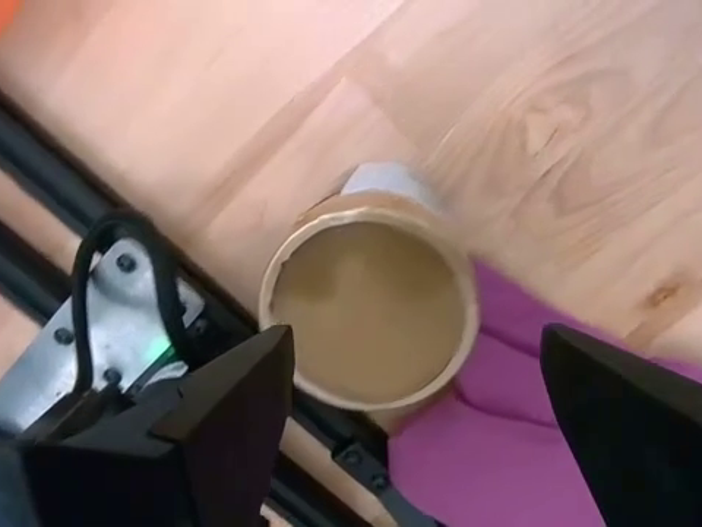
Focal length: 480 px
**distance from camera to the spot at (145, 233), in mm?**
About 209 millimeters.

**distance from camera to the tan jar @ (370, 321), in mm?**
About 130 millimeters.

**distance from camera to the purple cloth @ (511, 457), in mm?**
About 226 millimeters.

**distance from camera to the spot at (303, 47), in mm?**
About 211 millimeters.

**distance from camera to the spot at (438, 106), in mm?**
About 213 millimeters.

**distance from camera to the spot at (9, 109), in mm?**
About 230 millimeters.

